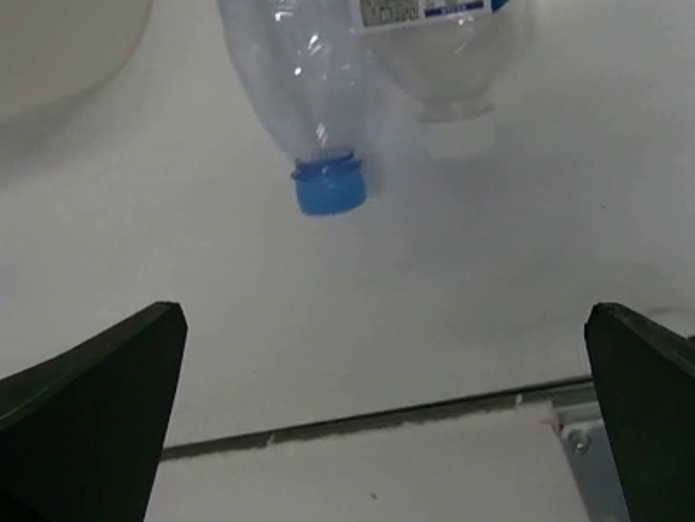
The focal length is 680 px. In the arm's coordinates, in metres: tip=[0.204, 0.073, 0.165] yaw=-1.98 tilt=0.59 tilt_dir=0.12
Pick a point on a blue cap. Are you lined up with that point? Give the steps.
Blue cap: pixel (332, 189)
Where the gripper would land: (514, 130)
Gap right in the image ≈ -0.072 m
Gap up in the image ≈ -0.020 m
Image right, in the arm's axes = (cos(yaw), sin(yaw)) = (cos(-1.98), sin(-1.98)) = (-0.398, -0.917)
Image up, in the arm's axes = (-sin(yaw), cos(yaw)) = (0.917, -0.398)
Move = gap right × image right + gap up × image up = -0.072 × (-0.398, -0.917) + (-0.020) × (0.917, -0.398) = (0.010, 0.074) m
Goal = tip + move = (0.204, 0.073) + (0.010, 0.074) = (0.214, 0.147) m
Length of the move = √(0.010² + 0.074²) = 0.075 m
Lined up (within 0.02 m)? 0.075 ≥ 0.02, so no
